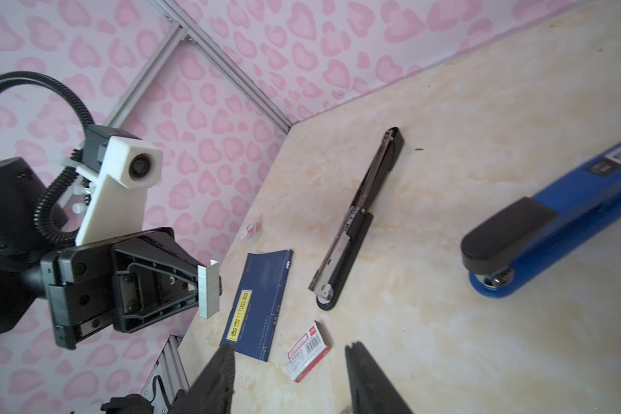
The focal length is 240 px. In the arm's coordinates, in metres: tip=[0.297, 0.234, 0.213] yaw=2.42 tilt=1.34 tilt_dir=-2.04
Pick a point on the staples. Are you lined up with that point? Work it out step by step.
Staples: pixel (209, 287)
Going straight down, the gripper lands at: (467, 412)
Error right in the image ≈ -0.072 m
Error up in the image ≈ 0.054 m
Image right, in the arm's axes = (cos(yaw), sin(yaw)) = (cos(2.42), sin(2.42)) = (-0.751, 0.661)
Image up, in the arm's axes = (-sin(yaw), cos(yaw)) = (-0.661, -0.751)
Move = error right × image right + error up × image up = -0.072 × (-0.751, 0.661) + 0.054 × (-0.661, -0.751) = (0.018, -0.088) m
New position = tip + move = (0.297, 0.234) + (0.018, -0.088) = (0.315, 0.146) m
Length of the move = √(0.018² + (-0.088)²) = 0.090 m
Lined up (within 0.02 m)? 0.090 ≥ 0.02, so no
